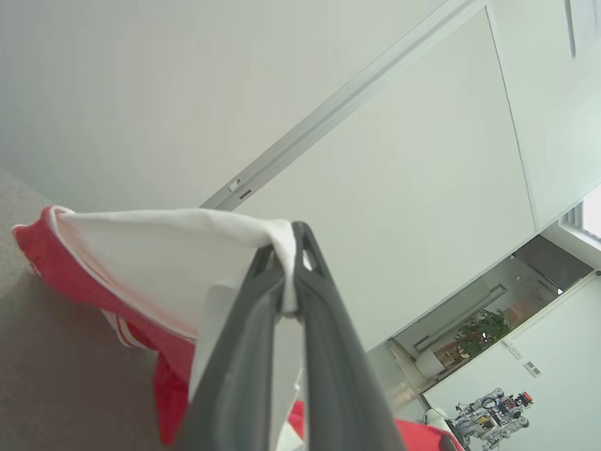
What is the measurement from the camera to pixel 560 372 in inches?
114.75

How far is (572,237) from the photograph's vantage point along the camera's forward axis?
128.77 inches

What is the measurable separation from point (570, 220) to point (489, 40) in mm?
3553

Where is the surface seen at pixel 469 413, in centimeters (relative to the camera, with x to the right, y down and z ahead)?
(146.5, 163.1, 274.5)

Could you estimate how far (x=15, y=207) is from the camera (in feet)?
0.963

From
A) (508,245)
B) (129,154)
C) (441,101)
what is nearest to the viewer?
(129,154)

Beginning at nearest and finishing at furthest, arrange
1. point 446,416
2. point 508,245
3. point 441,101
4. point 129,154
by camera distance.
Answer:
point 129,154 → point 441,101 → point 508,245 → point 446,416

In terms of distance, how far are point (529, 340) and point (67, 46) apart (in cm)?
409.8

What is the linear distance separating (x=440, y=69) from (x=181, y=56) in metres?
0.549

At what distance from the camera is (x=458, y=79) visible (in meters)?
0.715

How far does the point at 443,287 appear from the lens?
1.175 meters

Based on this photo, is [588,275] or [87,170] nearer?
[87,170]

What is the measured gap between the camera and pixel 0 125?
0.482m

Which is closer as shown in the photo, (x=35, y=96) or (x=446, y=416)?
(x=35, y=96)

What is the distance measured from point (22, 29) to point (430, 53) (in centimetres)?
75.6

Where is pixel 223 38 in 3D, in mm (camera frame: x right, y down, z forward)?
(-135, -330, 517)

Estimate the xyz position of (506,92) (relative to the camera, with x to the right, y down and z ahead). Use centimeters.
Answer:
(51.6, -33.4, 77.8)

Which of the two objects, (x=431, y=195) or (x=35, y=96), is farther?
(x=431, y=195)

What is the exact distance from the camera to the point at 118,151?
579mm

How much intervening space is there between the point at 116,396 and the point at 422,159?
0.801 metres

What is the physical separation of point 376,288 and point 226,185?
2.113 feet

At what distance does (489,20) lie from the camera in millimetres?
659

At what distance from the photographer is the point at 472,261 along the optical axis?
1.139 metres
